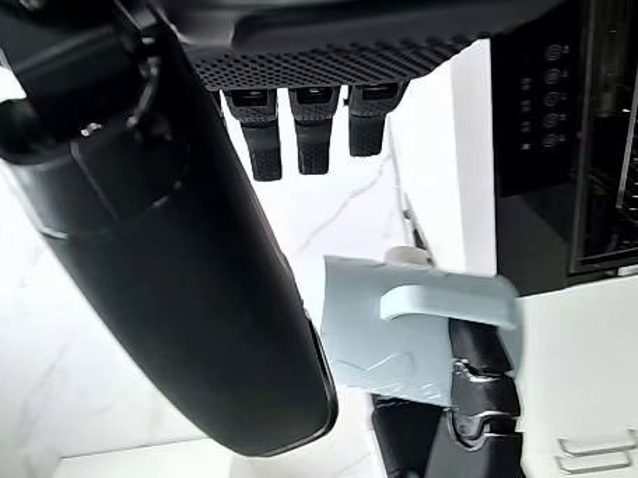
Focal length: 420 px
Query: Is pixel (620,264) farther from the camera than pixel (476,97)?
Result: yes
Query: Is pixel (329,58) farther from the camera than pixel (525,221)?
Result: no
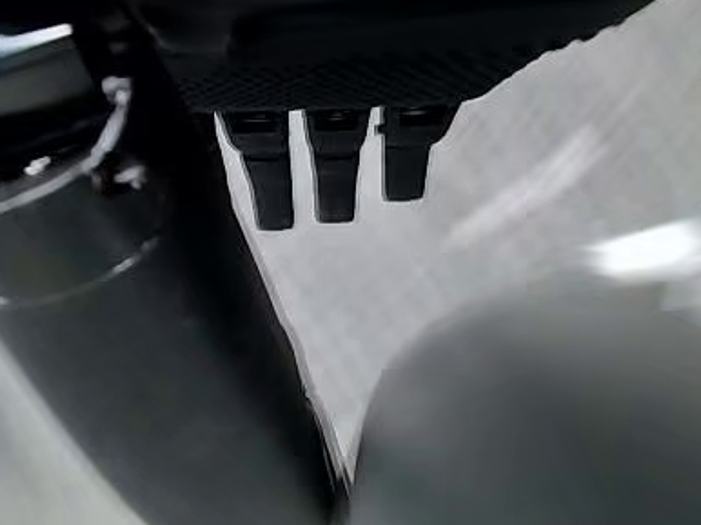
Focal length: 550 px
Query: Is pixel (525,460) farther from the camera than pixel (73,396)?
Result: yes
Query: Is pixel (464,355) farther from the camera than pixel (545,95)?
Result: no
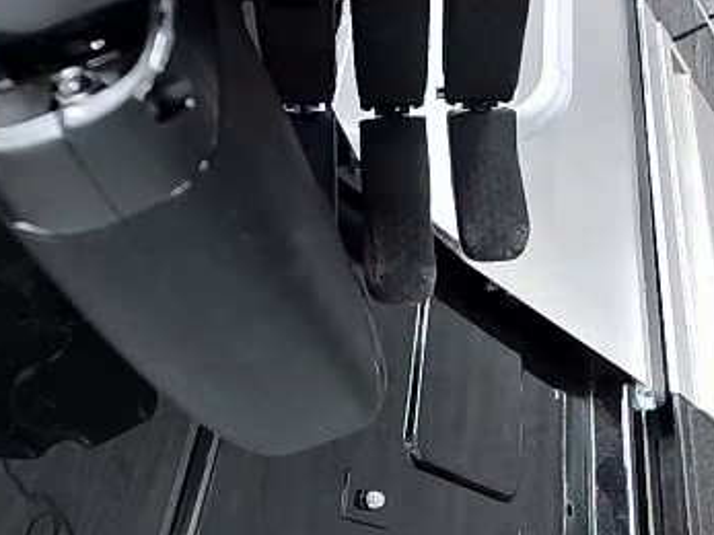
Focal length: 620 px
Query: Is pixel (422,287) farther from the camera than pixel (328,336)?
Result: yes
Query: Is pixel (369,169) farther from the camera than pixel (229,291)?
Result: yes
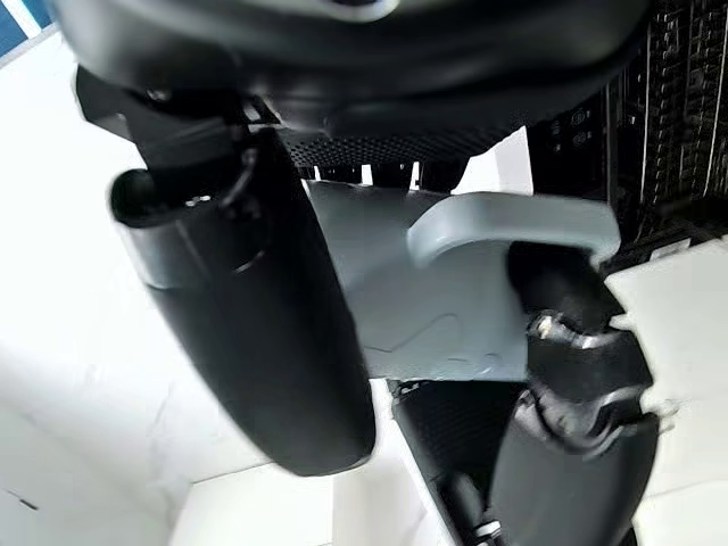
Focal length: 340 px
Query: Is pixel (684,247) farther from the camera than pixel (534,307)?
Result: yes
